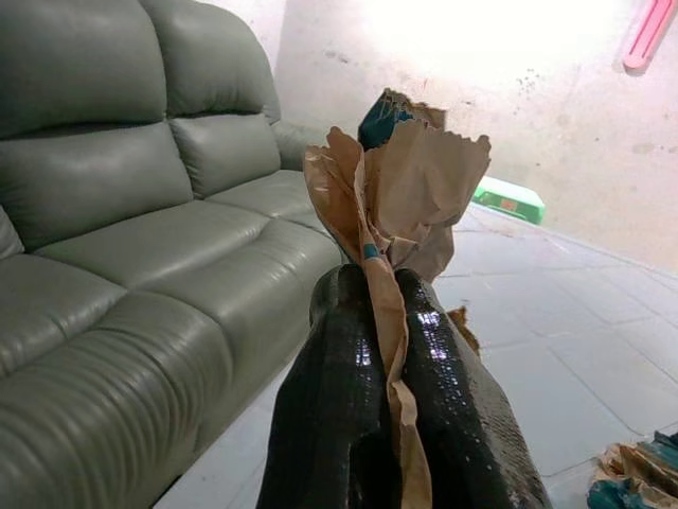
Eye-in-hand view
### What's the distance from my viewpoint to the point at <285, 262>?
109.3 cm.

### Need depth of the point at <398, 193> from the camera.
10.2 cm.

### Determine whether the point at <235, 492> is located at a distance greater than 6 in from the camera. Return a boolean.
True

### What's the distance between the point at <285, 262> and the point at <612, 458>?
87.5 cm.

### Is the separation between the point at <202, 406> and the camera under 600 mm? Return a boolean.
False

